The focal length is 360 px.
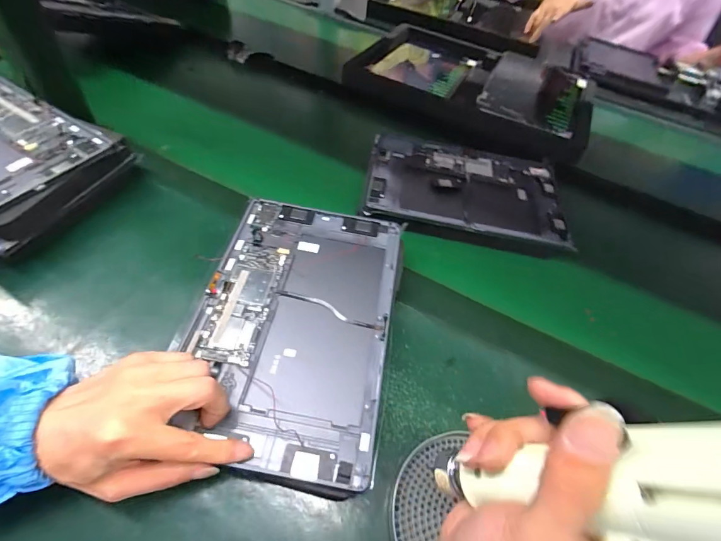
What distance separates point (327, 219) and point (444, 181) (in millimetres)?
180

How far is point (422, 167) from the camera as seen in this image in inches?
19.31

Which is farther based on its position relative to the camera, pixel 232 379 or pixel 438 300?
pixel 438 300

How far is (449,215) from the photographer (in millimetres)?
436

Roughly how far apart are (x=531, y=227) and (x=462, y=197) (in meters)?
0.092

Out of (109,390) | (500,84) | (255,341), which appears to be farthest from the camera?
(500,84)

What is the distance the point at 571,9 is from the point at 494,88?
302 millimetres

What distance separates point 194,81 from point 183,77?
0.060 ft

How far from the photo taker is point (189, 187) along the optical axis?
1.421 ft

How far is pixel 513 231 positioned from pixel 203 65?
624mm

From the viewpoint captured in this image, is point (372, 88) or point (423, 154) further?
point (372, 88)

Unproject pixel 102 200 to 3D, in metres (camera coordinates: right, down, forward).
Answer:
(-0.288, -0.078, 0.398)

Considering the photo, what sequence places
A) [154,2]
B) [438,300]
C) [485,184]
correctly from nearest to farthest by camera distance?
1. [438,300]
2. [485,184]
3. [154,2]

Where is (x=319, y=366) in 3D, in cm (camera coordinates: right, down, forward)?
(-3.4, 8.0, 29.8)

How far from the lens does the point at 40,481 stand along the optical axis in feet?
0.720

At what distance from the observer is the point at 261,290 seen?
33.1 centimetres

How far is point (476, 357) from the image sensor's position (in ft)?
1.122

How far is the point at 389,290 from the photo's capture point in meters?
0.346

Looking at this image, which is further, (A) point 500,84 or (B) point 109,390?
(A) point 500,84

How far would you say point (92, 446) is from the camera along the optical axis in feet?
0.681

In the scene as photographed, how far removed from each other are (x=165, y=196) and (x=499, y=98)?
2.040 ft

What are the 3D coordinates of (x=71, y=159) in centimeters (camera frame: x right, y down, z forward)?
(-29.8, -11.5, 36.8)

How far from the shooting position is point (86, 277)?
1.165ft
